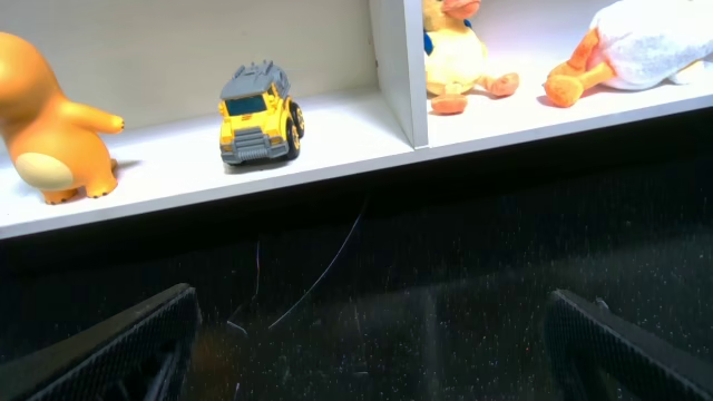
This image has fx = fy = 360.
Need the closer of the surface at (362, 127) and the surface at (147, 320) to the camera. -> The surface at (147, 320)
For this photo, is the surface at (457, 125) or the surface at (347, 58) closer to the camera? -> The surface at (457, 125)
Tell me the distance between the surface at (147, 320) and the surface at (457, 125). -> About 30 cm
What's the range from the camera to the surface at (347, 111)? -> About 40 cm
